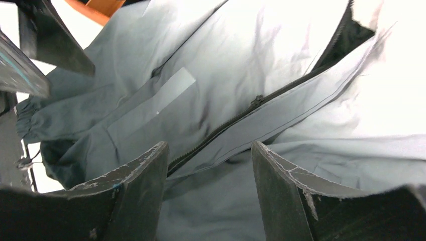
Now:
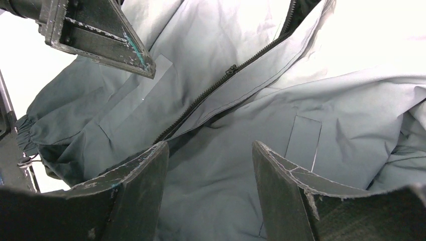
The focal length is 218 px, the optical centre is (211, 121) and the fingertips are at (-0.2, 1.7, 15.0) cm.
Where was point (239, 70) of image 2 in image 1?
[265, 101]
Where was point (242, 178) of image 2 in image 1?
[249, 221]
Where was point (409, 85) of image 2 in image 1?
out of view
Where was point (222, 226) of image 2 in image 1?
out of view
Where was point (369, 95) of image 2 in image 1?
[401, 168]
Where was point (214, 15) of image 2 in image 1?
[250, 38]
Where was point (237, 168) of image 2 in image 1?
[246, 209]
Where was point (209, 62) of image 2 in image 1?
[235, 87]
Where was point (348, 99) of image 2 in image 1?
[376, 164]
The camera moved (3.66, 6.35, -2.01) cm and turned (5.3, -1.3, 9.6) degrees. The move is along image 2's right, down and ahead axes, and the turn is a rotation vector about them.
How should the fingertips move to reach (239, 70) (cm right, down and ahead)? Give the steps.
Same point in image 1: (265, 101)
Lens distortion: small
Corrected for the turn = (265, 101) rotated by (-5.3, 1.3, -9.6) degrees = (267, 112)
Parallax in y = 112 - 70 = 42 px
Pixels from centre = 112 - 121 = -9 px
Depth = (focal length * move down - pixels from centre * move ahead) / parallax = (218 * 6.35 - (-9) * (-2.01)) / 42 = (1384.3 - 18.09) / 42 = 1366.21 / 42 = 32.5 cm
Right of the camera = (x - centre x) * depth / focal length = (239 - 211) * 32.5 / 218 = 4.2 cm
Down from the camera = (y - centre y) * depth / focal length = (70 - 121) * 32.5 / 218 = -7.6 cm
Offset = (right, down, depth) - fingertips = (4.2, -7.6, 32.5) - (-0.2, 1.7, 15.0) = (4.4, -9.3, 17.5) cm
Between the fingers? no
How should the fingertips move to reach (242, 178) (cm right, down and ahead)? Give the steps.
Same point in image 1: (249, 221)
Lens distortion: small
Corrected for the turn = (249, 221) rotated by (-5.3, 1.3, -9.6) degrees = (275, 238)
Parallax in y = 238 - 178 = 60 px
Pixels from centre = 238 - 121 = 117 px
Depth = (focal length * move down - pixels from centre * move ahead) / parallax = (218 * 6.35 - 117 * (-2.01)) / 60 = (1384.3 - (-235.17)) / 60 = 1619.47 / 60 = 27.0 cm
Right of the camera = (x - centre x) * depth / focal length = (242 - 211) * 27.0 / 218 = 3.8 cm
Down from the camera = (y - centre y) * depth / focal length = (178 - 121) * 27.0 / 218 = 7.1 cm
Offset = (right, down, depth) - fingertips = (3.8, 7.1, 27.0) - (-0.2, 1.7, 15.0) = (4.0, 5.4, 12.0) cm
Between the fingers? no
